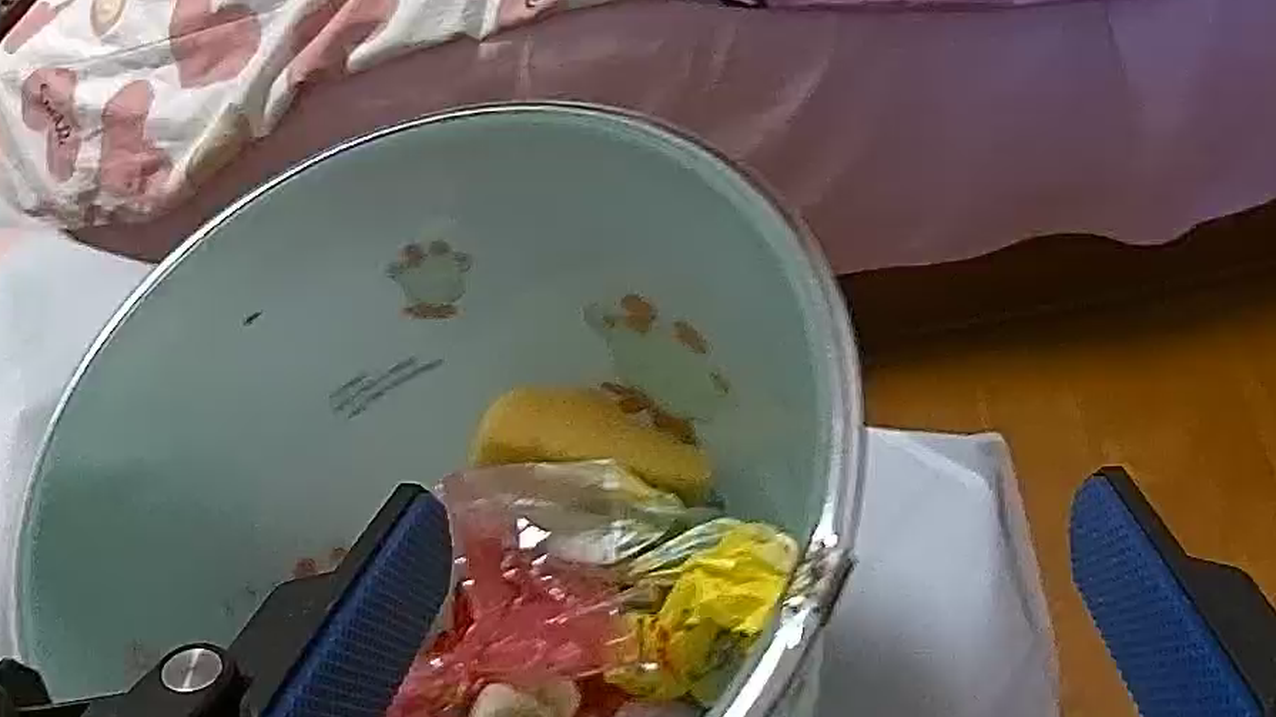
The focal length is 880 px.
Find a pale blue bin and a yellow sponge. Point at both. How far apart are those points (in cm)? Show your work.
Pale blue bin: pixel (322, 348), depth ≈ 27.6 cm
Yellow sponge: pixel (529, 425), depth ≈ 29.7 cm
Offset across the image ≈ 7.5 cm
Depth offset = 29.7 - 27.6 = 2.1 cm
Distance = √(offset across the image² + depth offset²) = √(7.5² + 2.1²) = 7.8 cm
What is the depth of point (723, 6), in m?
0.622
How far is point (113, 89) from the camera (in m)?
0.684
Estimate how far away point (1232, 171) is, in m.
0.712
